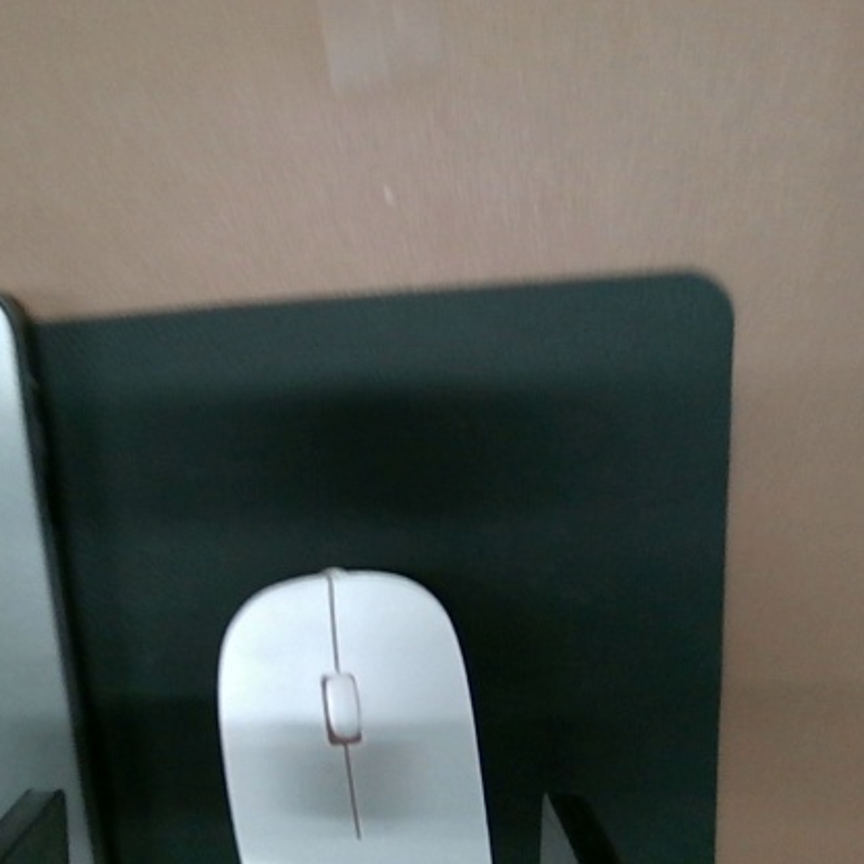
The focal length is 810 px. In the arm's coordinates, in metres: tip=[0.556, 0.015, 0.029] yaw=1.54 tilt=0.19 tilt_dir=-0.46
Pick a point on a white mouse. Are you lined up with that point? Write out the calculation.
White mouse: at (352, 777)
Where the gripper would land: (321, 745)
Error right in the picture: about 0.006 m
Error up in the picture: about -0.009 m
Picture right, in the arm's axes = (cos(yaw), sin(yaw)) = (cos(1.54), sin(1.54)) = (0.031, 1.000)
Picture up, in the arm's axes = (-sin(yaw), cos(yaw)) = (-1.000, 0.031)
Move = error right * picture right + error up * picture up = 0.006 * (0.031, 1.000) + (-0.009) * (-1.000, 0.031) = (0.009, 0.006) m
Goal = tip + move = (0.556, 0.015) + (0.009, 0.006) = (0.565, 0.021) m
Distance to move = sqrt(0.009^2 + 0.006^2) = 0.011 m
Lined up (within 0.02 m)? 0.011 < 0.02, so yes
